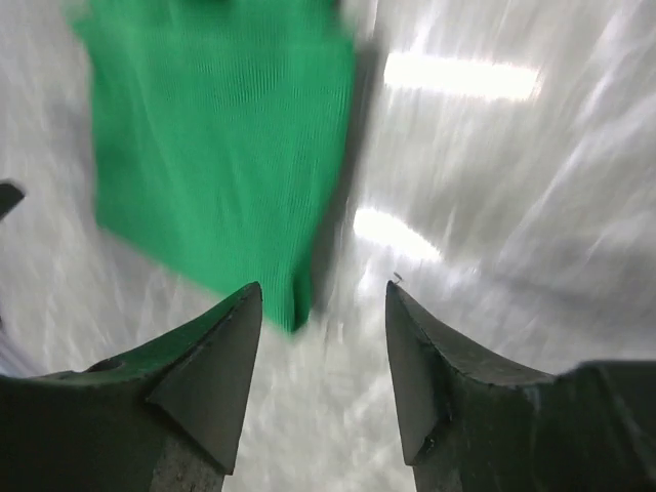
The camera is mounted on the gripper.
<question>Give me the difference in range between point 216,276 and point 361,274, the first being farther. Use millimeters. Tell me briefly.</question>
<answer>35 millimetres.</answer>
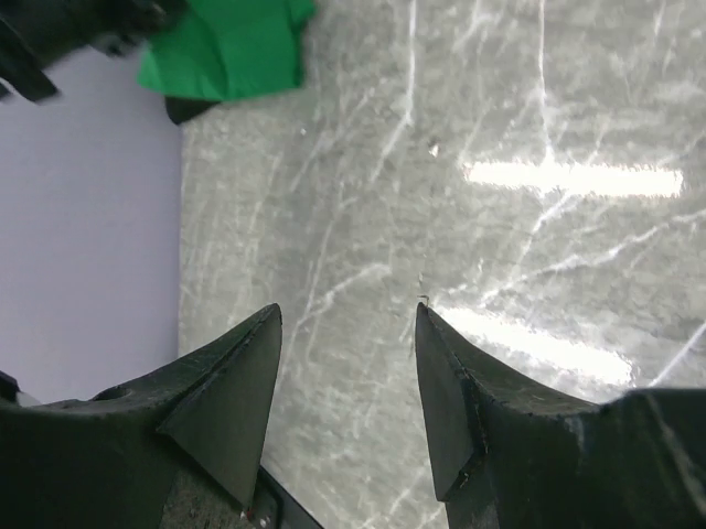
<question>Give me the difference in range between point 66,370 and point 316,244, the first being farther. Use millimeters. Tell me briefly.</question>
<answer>234 millimetres.</answer>
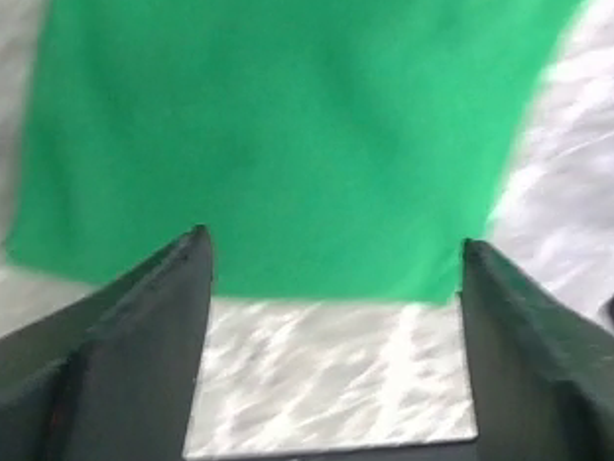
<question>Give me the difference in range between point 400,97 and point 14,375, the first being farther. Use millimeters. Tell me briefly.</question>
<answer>186 millimetres.</answer>
